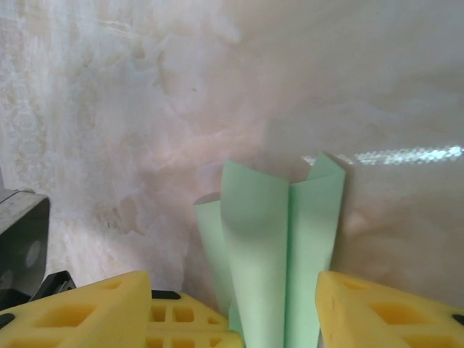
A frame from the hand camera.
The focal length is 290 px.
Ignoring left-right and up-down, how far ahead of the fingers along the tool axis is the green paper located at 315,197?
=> Looks like 0.6 in.
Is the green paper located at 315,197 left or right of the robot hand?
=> Right for the green paper located at 315,197.
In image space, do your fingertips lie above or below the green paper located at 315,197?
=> In the image, the fingertips are below the green paper located at 315,197.
